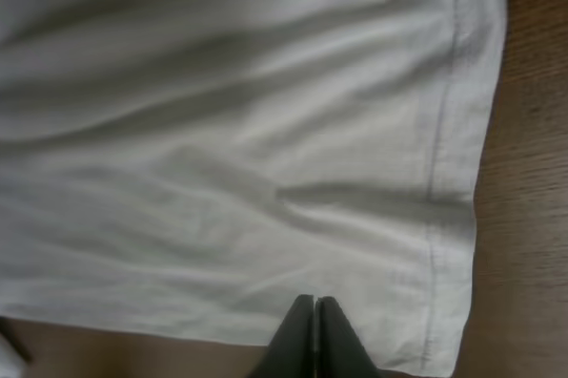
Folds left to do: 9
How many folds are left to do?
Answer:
There are 9 folds left to do.
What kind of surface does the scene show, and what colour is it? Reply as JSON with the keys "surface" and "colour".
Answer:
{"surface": "wood-look surface", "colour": "brown"}
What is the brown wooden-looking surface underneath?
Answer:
the pale cloth
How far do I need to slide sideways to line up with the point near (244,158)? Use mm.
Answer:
38 left
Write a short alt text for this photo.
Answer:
A wrinkled pale cloth lies spread out in dim light, with a dark gripper at the bottom edge.
